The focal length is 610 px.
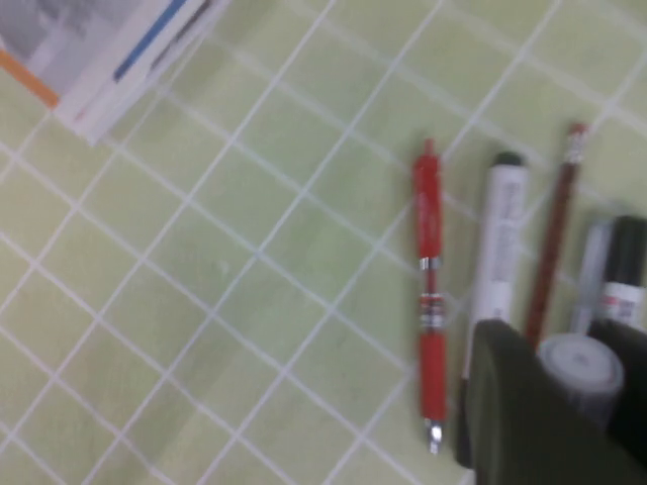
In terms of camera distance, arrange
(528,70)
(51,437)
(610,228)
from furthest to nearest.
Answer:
(51,437)
(528,70)
(610,228)

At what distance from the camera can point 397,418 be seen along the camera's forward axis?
0.291m

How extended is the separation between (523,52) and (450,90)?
0.039 meters

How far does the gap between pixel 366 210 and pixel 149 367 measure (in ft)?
0.453

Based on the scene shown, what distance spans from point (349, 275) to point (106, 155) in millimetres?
149

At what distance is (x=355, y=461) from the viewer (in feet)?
0.961

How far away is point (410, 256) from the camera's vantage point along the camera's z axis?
299mm

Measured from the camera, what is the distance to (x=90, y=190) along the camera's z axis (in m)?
0.335

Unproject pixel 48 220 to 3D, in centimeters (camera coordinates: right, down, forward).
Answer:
(-14.7, -1.6, 33.7)

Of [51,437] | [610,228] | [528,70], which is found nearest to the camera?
[610,228]

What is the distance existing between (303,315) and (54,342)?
13.7 cm

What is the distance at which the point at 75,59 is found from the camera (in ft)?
1.030

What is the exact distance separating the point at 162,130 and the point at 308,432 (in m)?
0.176

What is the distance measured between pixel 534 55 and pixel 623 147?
0.201 feet

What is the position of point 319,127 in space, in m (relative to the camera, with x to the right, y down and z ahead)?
(0.002, -0.063, 0.315)

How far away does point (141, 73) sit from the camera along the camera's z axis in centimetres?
32.9

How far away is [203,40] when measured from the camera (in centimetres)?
33.3

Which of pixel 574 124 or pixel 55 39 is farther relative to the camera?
pixel 55 39

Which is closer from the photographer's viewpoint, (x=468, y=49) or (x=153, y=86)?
(x=468, y=49)

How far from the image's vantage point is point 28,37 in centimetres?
31.9

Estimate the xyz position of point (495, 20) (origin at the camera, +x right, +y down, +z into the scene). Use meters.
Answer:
(0.090, -0.114, 0.306)

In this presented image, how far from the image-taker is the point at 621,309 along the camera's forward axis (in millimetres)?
267

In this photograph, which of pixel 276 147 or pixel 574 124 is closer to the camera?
pixel 574 124
